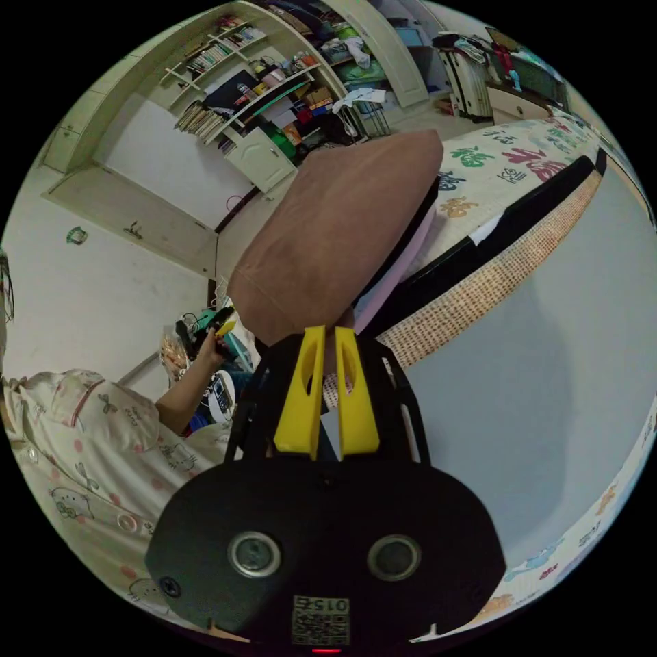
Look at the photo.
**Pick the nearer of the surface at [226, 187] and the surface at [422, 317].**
The surface at [422, 317]

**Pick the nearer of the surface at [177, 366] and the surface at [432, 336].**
The surface at [432, 336]

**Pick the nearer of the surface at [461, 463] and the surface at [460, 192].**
The surface at [461, 463]

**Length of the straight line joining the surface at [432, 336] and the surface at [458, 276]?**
105 millimetres

